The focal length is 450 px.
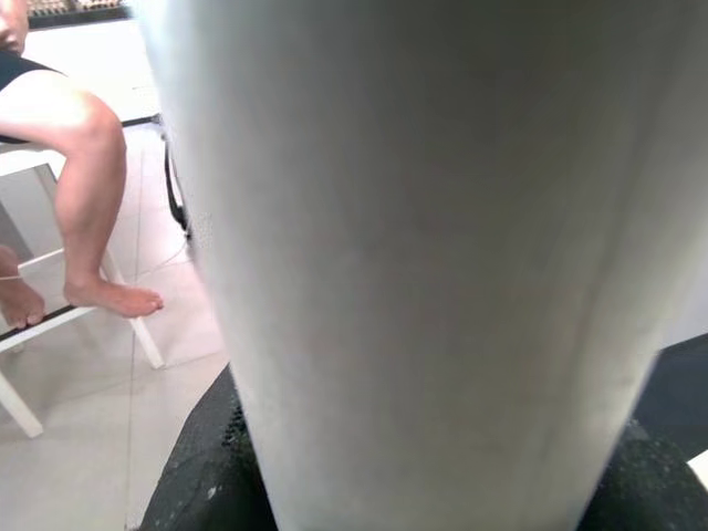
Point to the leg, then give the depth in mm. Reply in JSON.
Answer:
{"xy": [91, 199], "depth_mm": 827}

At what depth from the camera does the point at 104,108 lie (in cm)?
83.2

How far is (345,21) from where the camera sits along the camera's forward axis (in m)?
0.038

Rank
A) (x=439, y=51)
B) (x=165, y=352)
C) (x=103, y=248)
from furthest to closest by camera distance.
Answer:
(x=165, y=352) > (x=103, y=248) > (x=439, y=51)

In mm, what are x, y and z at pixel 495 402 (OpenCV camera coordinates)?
(17, 16, 53)

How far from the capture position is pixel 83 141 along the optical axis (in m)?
0.802

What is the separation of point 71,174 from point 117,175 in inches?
3.01

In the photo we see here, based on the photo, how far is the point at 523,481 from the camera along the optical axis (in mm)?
62

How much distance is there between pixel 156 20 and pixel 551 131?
0.040m

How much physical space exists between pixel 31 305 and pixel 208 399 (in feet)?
3.849

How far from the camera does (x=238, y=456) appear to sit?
0.210ft

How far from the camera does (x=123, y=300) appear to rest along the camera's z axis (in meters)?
0.945

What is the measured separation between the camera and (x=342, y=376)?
5.3cm

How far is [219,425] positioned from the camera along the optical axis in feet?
0.220

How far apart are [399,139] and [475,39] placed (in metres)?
0.010

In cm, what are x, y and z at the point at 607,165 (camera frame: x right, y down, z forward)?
(2.3, -0.9, 4.0)

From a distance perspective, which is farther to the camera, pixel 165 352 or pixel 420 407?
pixel 165 352

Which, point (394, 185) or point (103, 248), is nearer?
point (394, 185)
